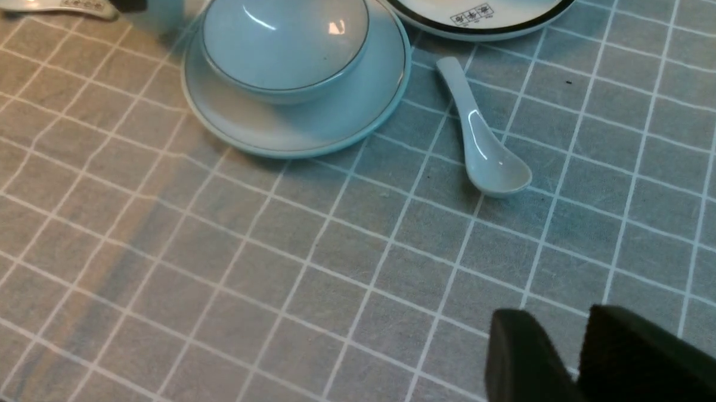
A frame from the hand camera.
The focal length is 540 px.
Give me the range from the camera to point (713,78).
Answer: 43.6 centimeters
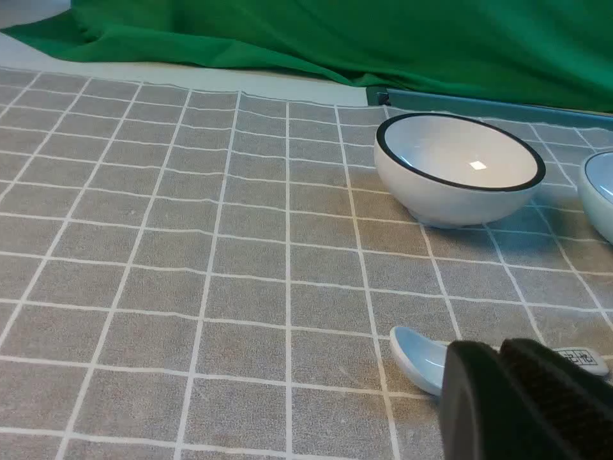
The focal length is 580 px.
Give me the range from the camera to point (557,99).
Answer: 63.9 centimeters
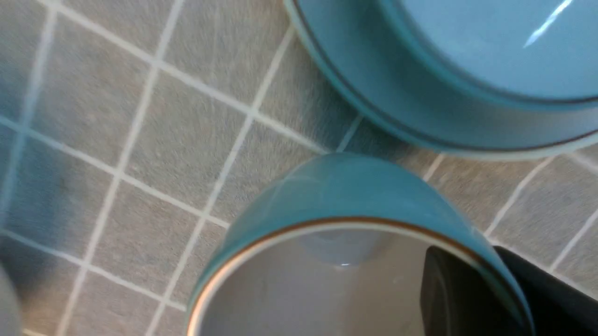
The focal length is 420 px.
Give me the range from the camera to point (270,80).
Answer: 15.9 centimeters
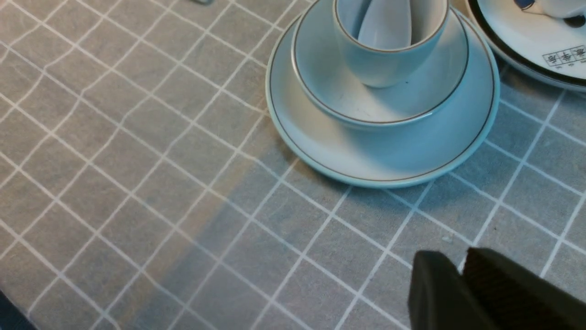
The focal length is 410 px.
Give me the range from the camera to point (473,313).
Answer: 8.2 centimeters
